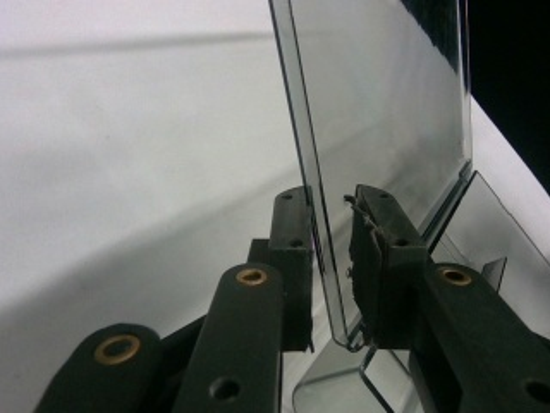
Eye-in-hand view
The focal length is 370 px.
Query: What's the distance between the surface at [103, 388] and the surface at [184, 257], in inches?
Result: 3.7
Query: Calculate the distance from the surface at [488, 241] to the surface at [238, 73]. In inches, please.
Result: 7.7
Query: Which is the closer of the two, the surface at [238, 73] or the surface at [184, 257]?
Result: surface at [184, 257]
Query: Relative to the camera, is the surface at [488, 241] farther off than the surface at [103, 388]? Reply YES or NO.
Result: YES
